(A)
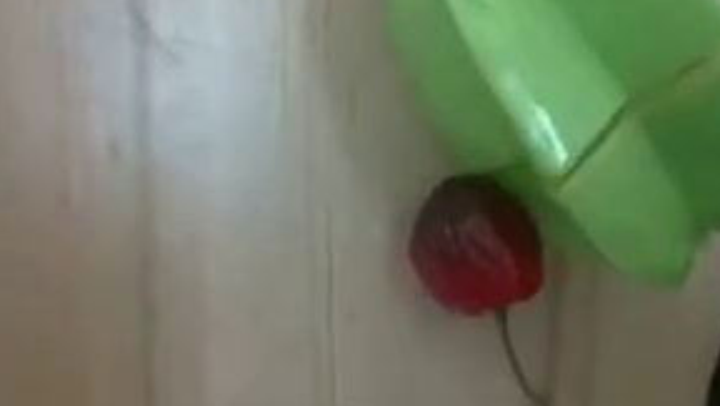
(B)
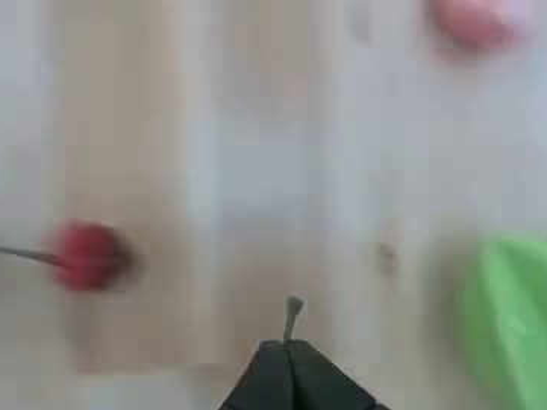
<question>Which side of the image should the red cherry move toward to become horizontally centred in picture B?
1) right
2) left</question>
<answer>1</answer>
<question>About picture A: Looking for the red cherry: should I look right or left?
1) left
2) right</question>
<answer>2</answer>
